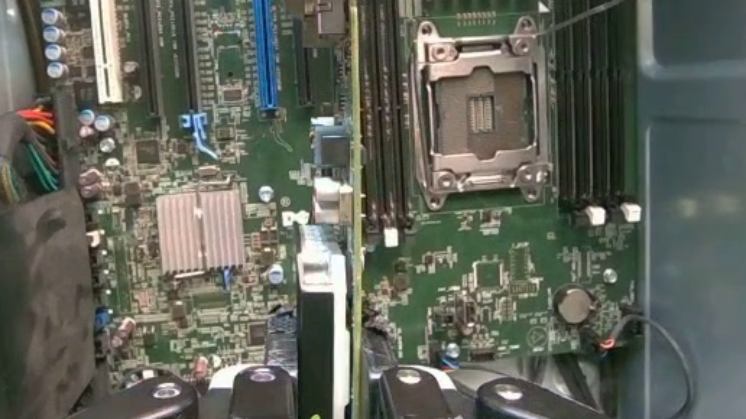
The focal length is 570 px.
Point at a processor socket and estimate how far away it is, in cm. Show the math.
Position in the image: (480, 85)
Opposite edges: (475, 38), (484, 189)
Size in the image = √((484 − 475)² + (189 − 38)²) = 151 px
Physical size ≈ 8.3 cm
Depth = focal length × physical size ÷ size in the image = 570 × 8.3 ÷ 151 = 31.3 cm
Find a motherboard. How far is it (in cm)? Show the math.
Position in the image: (499, 220)
Opposite edges: (78, 107), (631, 75)
Size in the image = √((631 − 78)² + (107 − 75)²) = 554 px
Physical size ≈ 30.3 cm
Depth = focal length × physical size ÷ size in the image = 570 × 30.3 ÷ 554 = 31.2 cm
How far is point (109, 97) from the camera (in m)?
0.29
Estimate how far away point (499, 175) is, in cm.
31.4
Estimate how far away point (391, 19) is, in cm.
30.2
